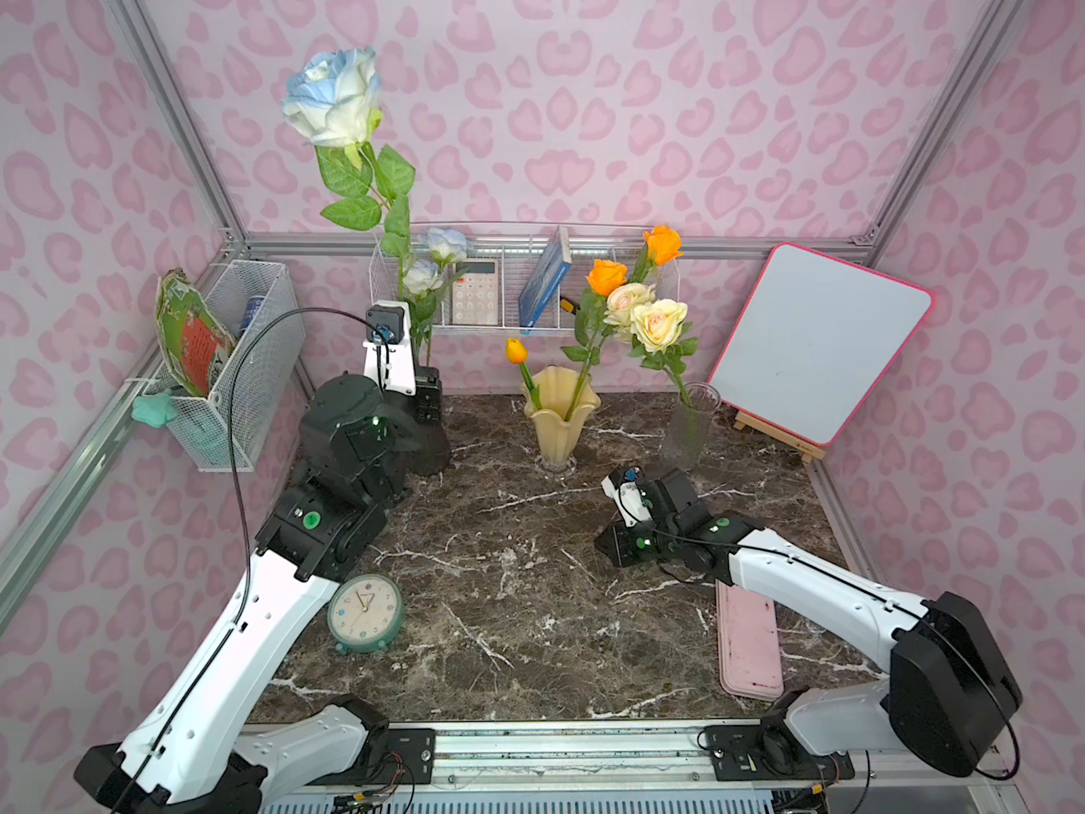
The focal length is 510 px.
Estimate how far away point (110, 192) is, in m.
0.69
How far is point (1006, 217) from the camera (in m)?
0.73
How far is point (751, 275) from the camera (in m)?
1.04
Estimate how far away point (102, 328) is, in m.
0.68
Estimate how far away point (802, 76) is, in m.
0.79
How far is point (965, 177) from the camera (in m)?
0.80
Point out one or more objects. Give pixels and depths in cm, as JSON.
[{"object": "clear glass vase", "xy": [698, 400], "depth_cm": 100.2}, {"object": "green red paper fan", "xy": [194, 341], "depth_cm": 76.9}, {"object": "blue book", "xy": [542, 287], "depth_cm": 91.3}, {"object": "yellow flower-shaped vase", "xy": [556, 433], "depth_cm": 94.0}, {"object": "teal hook toy", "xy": [156, 410], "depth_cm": 63.7}, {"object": "wooden easel stand", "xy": [807, 452], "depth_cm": 107.5}]
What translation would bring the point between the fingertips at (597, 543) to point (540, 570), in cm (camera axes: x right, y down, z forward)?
-9.2, 7.0, 9.7
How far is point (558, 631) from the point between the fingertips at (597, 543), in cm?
17.0
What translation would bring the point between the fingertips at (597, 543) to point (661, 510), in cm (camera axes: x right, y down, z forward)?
6.2, -8.1, -17.1
